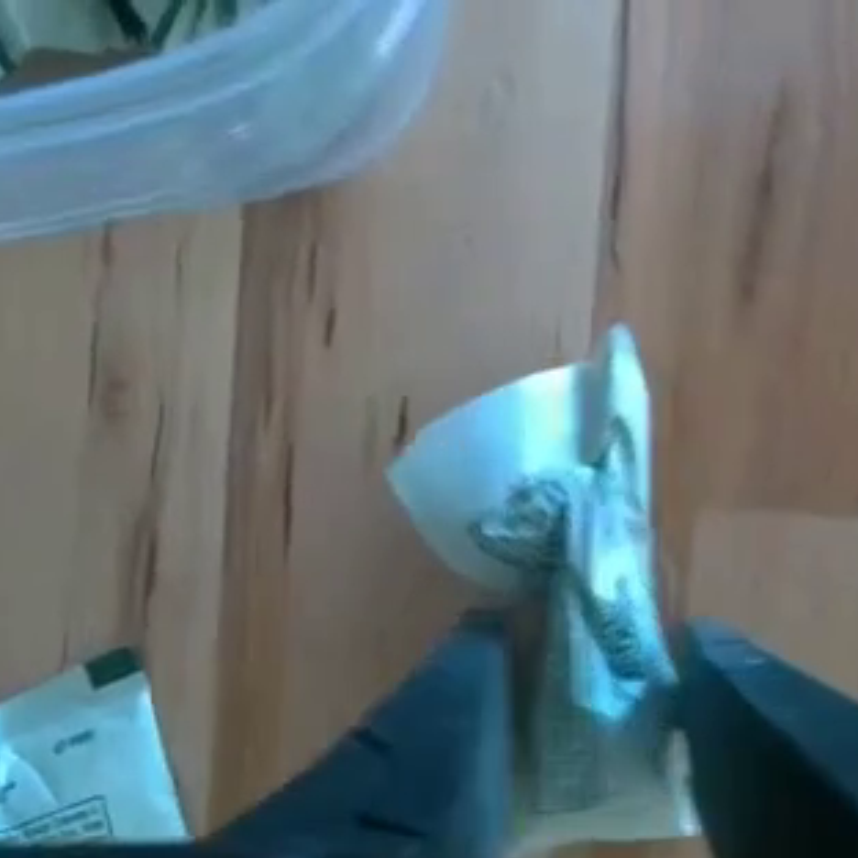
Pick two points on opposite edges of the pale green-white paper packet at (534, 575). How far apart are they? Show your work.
True size ≈ 5.0 cm
Edges: (512, 384), (565, 843)
Apparent size = √((565 - 512)² + (843 - 384)²) = 462 px
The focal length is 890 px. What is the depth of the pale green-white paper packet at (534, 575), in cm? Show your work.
Distance = focal length · true size / apparent size = 890 · 5.0 / 462 = 9.6 cm
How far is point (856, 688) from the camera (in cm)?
10.7
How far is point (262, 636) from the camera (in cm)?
10.8
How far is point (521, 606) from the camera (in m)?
0.099
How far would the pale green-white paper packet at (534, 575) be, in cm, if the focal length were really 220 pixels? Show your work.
Distance = focal length · true size / apparent size = 220 · 5.0 / 462 = 2.4 cm
